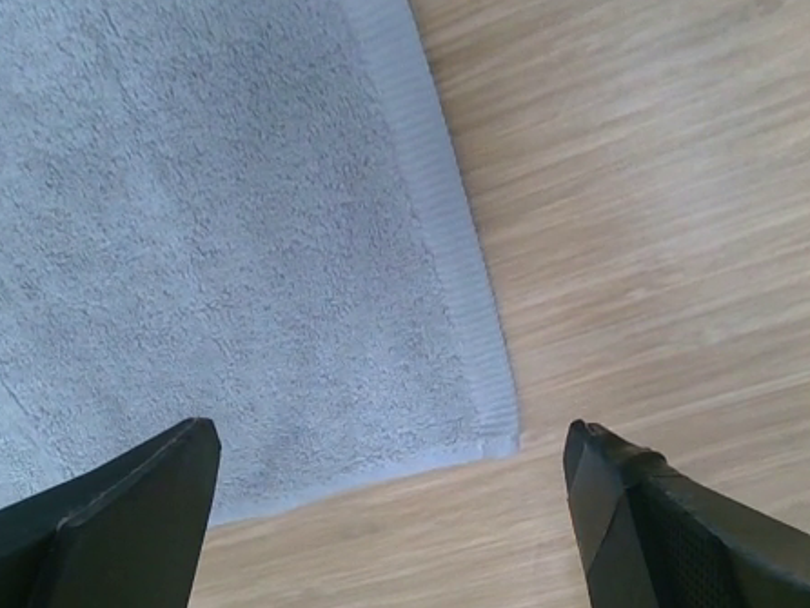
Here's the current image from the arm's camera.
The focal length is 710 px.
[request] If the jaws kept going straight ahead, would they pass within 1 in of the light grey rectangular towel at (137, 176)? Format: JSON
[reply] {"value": false}
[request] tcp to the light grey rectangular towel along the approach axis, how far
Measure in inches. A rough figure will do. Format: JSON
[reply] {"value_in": 4}
